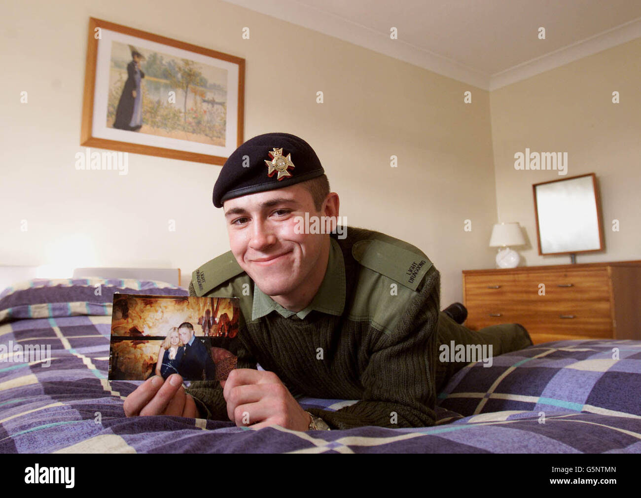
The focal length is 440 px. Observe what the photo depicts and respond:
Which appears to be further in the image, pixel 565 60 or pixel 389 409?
pixel 565 60

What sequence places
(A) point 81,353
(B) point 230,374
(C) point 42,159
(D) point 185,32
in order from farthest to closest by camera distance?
(D) point 185,32 > (C) point 42,159 > (A) point 81,353 > (B) point 230,374

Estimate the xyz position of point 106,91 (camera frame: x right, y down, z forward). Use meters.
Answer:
(-1.19, -0.88, 2.47)

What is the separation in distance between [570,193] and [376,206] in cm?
165

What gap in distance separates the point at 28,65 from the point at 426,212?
2945mm

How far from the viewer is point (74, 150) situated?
94.0 inches

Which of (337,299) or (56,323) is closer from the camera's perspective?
(337,299)

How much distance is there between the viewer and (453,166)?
410 cm

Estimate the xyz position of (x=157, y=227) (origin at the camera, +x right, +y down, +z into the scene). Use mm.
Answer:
(-957, -126, 2607)

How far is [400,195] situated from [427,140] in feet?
2.13

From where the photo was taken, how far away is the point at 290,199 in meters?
0.86

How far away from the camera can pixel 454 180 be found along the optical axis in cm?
409

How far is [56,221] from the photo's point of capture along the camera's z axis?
7.60 feet

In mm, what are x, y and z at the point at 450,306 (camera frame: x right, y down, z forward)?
(739, 326, 2518)

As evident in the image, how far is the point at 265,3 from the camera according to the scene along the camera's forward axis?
308 centimetres

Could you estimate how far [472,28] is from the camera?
11.5ft

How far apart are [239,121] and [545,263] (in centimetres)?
287

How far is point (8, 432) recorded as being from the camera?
2.26 ft

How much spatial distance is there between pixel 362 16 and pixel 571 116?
6.56ft

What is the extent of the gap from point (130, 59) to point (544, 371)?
258 centimetres

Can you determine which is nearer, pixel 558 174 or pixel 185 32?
pixel 185 32

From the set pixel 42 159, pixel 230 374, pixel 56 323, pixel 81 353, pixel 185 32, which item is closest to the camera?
pixel 230 374

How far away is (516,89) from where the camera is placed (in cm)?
428
